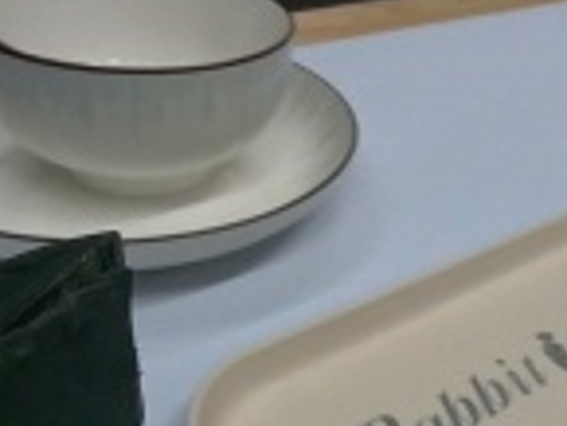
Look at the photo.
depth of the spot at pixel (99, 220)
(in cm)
32.8 centimetres

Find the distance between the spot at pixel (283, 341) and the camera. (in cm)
26.8 centimetres

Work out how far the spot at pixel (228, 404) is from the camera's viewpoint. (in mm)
255 millimetres

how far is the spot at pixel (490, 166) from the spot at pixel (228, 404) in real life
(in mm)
199 millimetres

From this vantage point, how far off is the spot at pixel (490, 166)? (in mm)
397 millimetres

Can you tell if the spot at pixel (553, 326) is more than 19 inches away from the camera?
No

